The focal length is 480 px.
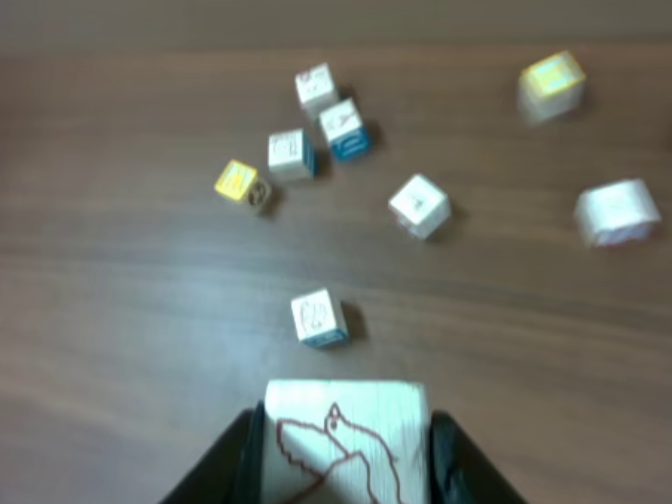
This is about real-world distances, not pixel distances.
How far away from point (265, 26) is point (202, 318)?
0.928 ft

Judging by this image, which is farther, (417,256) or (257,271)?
(257,271)

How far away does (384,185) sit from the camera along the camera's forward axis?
394 millimetres

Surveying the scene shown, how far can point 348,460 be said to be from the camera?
0.085 metres

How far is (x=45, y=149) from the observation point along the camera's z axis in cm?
54.0

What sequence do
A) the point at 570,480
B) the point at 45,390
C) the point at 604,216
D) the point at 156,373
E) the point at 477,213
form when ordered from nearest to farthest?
1. the point at 570,480
2. the point at 604,216
3. the point at 477,213
4. the point at 156,373
5. the point at 45,390

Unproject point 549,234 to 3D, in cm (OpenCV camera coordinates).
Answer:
(15.2, -1.3, 34.0)

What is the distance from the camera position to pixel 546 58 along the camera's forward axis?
0.393m

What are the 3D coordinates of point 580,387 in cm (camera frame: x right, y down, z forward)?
(15.5, 8.6, 29.9)

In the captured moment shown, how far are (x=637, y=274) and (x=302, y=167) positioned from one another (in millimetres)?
257

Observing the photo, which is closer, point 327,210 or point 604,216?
point 604,216

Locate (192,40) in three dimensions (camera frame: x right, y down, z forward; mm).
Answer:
(-150, -222, 511)

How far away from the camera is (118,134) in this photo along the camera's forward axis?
512 millimetres

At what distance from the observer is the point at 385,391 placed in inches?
3.55

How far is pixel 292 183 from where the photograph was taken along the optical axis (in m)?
0.422

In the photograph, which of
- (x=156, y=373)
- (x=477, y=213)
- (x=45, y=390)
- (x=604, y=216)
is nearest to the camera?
(x=604, y=216)

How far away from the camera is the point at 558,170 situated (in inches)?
13.97

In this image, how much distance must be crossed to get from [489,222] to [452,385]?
123 mm

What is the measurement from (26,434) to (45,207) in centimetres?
22.6

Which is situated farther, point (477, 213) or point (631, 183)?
point (477, 213)

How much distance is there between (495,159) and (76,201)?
0.407 meters

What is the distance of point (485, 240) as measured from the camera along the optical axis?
0.353 metres

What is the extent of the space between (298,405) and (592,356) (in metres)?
0.277
